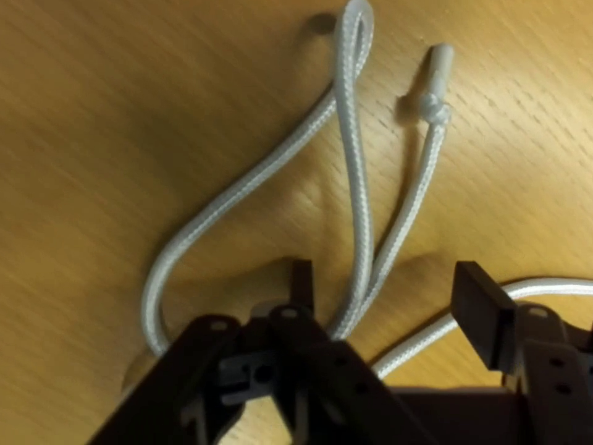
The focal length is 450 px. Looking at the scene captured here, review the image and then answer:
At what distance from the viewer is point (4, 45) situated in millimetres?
146

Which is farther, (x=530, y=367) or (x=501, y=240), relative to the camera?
(x=501, y=240)

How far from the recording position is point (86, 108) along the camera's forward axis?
0.152 m

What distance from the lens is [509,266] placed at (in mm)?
185

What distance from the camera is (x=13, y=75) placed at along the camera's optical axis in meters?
0.148

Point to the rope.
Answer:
(360, 204)

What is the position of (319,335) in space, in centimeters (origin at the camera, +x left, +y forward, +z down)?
(-0.6, 11.1, 2.8)

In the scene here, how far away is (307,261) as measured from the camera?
0.529 feet

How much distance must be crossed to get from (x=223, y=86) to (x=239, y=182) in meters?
0.033

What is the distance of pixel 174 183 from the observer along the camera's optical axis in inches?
6.33

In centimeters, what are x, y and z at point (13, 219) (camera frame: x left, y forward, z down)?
(9.6, 15.5, -0.1)

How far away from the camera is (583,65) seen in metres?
0.173

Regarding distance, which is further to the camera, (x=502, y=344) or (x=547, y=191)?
(x=547, y=191)

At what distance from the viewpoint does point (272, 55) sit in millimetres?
157

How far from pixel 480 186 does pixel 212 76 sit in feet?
0.358

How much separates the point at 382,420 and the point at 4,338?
0.146 m

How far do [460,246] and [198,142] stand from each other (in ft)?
0.357
